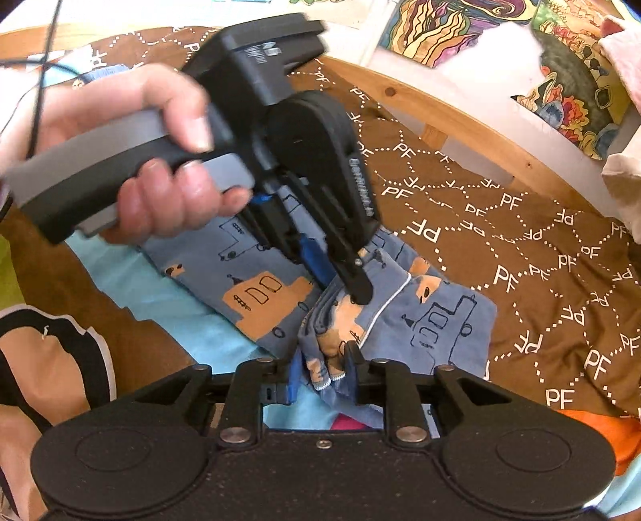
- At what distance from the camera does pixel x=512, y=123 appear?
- 44.6 cm
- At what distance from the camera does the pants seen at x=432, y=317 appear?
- 22.4 cm
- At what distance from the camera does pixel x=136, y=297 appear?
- 16.8 cm
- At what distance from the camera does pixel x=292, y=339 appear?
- 18.0 cm
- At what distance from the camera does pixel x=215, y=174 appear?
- 12.6 cm
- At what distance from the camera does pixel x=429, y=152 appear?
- 45.2 cm
